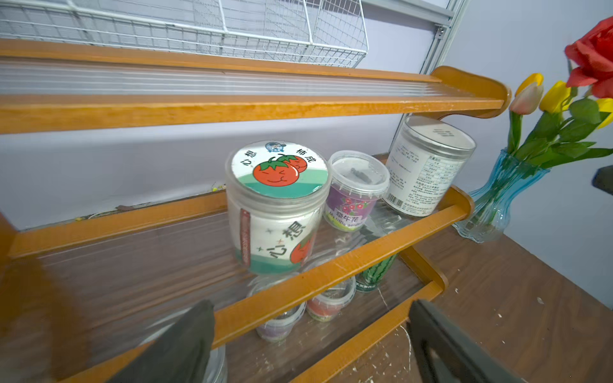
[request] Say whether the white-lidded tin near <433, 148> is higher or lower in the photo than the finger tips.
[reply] The white-lidded tin near <433, 148> is higher in the photo.
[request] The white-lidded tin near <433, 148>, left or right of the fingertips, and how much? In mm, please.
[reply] Best guess: 136 millimeters right.
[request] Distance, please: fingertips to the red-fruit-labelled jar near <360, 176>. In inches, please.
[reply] I'd put it at 6.1 inches.
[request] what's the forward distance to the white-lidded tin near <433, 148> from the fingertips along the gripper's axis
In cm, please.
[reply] Roughly 16.8 centimeters.
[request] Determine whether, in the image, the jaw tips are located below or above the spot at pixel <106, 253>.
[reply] In the image, the jaw tips are below the spot at pixel <106, 253>.
